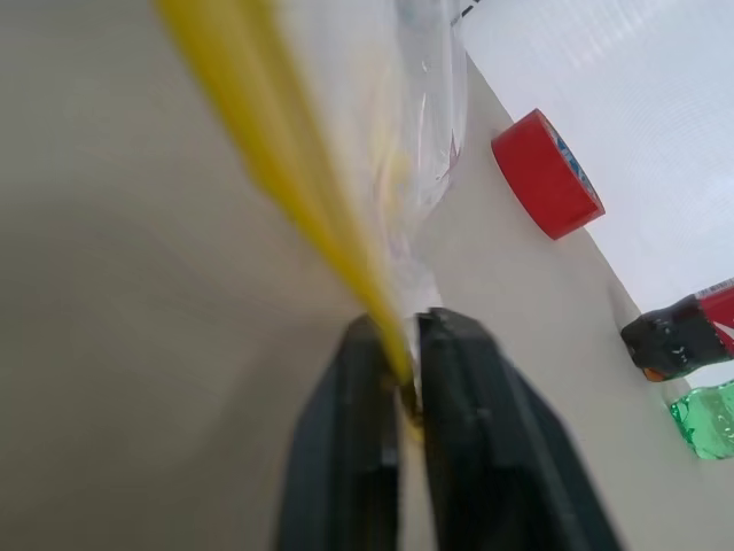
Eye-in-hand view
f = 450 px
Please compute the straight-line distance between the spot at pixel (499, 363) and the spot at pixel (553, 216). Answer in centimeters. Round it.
Somewhere around 34 centimeters.
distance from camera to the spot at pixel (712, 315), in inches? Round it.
14 inches or so.
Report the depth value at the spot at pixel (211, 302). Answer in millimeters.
Close to 92 millimeters.
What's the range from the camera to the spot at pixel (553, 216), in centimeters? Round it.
Its depth is about 37 centimeters.
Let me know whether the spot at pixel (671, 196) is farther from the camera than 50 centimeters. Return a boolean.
True
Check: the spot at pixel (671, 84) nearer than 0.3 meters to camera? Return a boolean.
False
